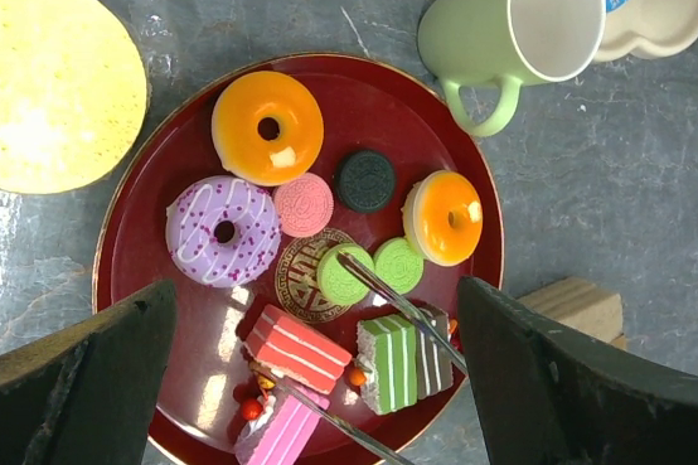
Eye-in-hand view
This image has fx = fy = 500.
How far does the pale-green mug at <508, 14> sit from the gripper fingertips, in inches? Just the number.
8.4
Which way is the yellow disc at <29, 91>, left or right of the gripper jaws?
left
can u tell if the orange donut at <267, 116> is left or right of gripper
left
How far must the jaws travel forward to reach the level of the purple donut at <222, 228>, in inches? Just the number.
4.6
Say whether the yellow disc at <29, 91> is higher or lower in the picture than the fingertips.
higher
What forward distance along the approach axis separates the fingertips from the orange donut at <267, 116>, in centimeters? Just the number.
15.7
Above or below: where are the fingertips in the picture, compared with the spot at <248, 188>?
below
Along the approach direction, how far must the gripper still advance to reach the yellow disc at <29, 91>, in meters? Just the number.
0.119
